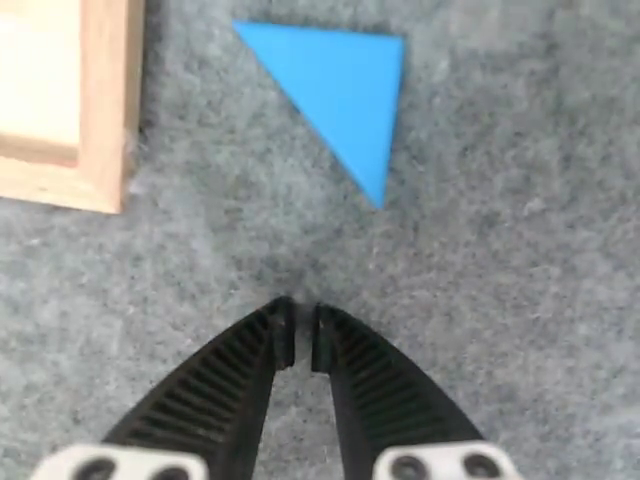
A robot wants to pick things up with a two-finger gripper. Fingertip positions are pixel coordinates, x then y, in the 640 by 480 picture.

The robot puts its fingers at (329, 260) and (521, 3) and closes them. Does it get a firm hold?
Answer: No

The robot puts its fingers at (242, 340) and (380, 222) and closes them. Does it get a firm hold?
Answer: No

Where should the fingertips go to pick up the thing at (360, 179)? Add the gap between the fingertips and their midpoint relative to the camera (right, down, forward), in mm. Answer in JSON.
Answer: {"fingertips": [[270, 154], [442, 4]], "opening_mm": 47, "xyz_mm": [5, -34, 97]}

